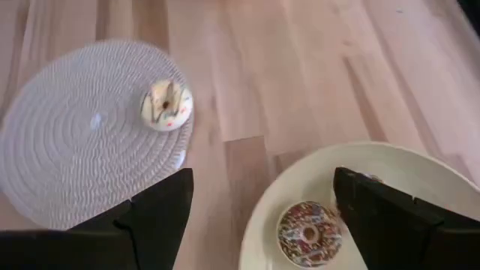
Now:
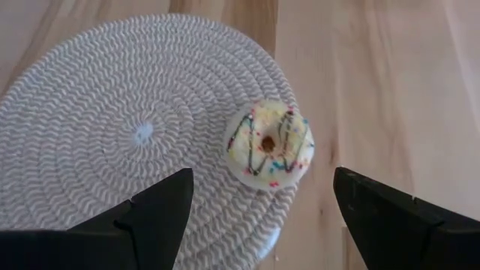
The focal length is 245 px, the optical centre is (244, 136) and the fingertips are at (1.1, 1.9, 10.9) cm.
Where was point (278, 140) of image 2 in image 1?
[167, 100]
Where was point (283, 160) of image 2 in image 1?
[171, 110]
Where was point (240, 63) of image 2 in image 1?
[146, 63]
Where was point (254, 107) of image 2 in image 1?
[151, 86]
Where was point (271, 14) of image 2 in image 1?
[164, 22]
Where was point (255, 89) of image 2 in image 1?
[158, 77]
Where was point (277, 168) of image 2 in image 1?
[168, 115]
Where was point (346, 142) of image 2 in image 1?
[219, 94]
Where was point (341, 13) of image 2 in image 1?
[210, 13]
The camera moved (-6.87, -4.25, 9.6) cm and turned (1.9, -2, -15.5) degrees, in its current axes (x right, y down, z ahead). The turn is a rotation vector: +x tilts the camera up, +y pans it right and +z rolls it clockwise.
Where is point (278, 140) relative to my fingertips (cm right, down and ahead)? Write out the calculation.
In image 1: (167, 100)
Lens distortion: small
Without the rotation = (167, 100) rotated by (-1.9, 2, 15.5) degrees = (188, 91)
Disparity in x = 188 − 278 = -90 px
Pixels from centre = 188 − 244 = -56 px
Depth = (focal length × move right − pixels from centre × move ahead) / disparity = (245 × (-6.87) − (-56) × 9.6) / (-90) = (-1683.15 − (-537.6)) / (-90) = -1145.55 / (-90) = 12.7 cm
Right of the camera = (x − centre x) × depth / focal length = (278 − 244) × 12.7 / 245 = 1.8 cm
Down from the camera = (y − centre y) × depth / focal length = (140 − 136) × 12.7 / 245 = 0.2 cm
Offset = (right, down, depth) − fingertips = (1.8, 0.2, 12.7) − (1.1, 1.9, 10.9) = (0.7, -1.7, 1.8) cm
Would the fingertips close on that exact spot? no
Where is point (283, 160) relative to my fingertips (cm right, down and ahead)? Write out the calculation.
In image 1: (171, 110)
Lens distortion: small
Without the rotation = (171, 110) rotated by (-1.9, 2, 15.5) degrees = (189, 101)
Disparity in x = 189 − 283 = -94 px
Pixels from centre = 189 − 244 = -55 px
Depth = (focal length × move right − pixels from centre × move ahead) / disparity = (245 × (-6.87) − (-55) × 9.6) / (-94) = (-1683.15 − (-528)) / (-94) = -1155.15 / (-94) = 12.3 cm
Right of the camera = (x − centre x) × depth / focal length = (283 − 244) × 12.3 / 245 = 2.0 cm
Down from the camera = (y − centre y) × depth / focal length = (160 − 136) × 12.3 / 245 = 1.2 cm
Offset = (right, down, depth) − fingertips = (2.0, 1.2, 12.3) − (1.1, 1.9, 10.9) = (0.9, -0.7, 1.4) cm
Would the fingertips close on that exact spot? maybe
